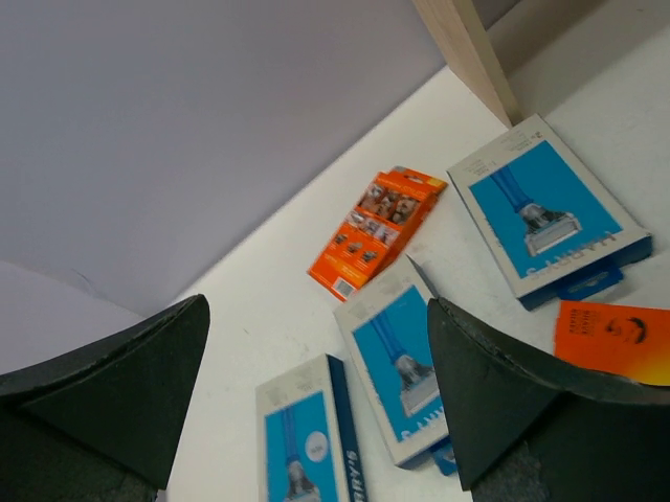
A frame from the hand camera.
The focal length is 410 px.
Input: Estimate the left/right move needed to align the gripper with the orange pack at (x=399, y=199).
Output: 8.5 cm right.
Input: What's the remaining forward stroke to the orange pack at (x=399, y=199)?
Output: About 30.7 cm.
